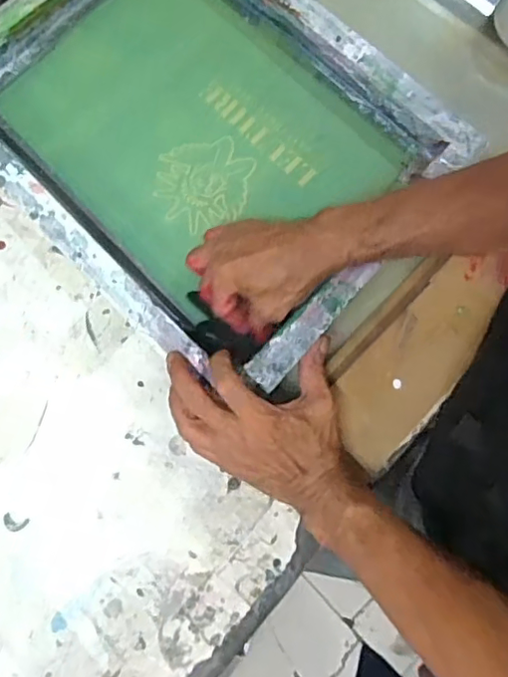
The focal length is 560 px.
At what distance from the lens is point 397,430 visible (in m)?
0.530

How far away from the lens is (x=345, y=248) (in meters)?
0.432

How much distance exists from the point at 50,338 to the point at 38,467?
109 millimetres

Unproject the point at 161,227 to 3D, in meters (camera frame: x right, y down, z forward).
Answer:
(-0.090, -0.111, 0.530)

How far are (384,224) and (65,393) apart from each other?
0.319 metres

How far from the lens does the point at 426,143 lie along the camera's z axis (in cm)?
53.8

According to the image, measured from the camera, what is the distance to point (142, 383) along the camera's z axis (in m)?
0.524

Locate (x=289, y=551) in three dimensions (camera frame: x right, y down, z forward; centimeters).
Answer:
(2.8, 16.8, 52.0)

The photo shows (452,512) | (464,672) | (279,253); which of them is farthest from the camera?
(452,512)

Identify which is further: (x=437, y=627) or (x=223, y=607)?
(x=223, y=607)

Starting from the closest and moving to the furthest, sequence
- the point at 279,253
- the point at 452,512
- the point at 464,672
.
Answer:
the point at 464,672 → the point at 279,253 → the point at 452,512

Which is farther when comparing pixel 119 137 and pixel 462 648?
pixel 119 137

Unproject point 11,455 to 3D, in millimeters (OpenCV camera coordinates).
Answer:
(-213, 95, 516)

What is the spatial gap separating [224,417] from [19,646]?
0.248 meters

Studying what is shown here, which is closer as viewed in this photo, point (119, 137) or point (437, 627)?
point (437, 627)

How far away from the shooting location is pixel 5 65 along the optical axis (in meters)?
0.528

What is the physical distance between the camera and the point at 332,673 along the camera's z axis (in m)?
1.275

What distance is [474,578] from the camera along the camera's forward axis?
406 millimetres

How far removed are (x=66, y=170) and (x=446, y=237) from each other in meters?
0.365

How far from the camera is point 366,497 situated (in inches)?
18.13

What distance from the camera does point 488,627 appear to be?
381mm

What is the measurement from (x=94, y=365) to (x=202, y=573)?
0.195 meters

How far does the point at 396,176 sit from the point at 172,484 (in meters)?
0.355
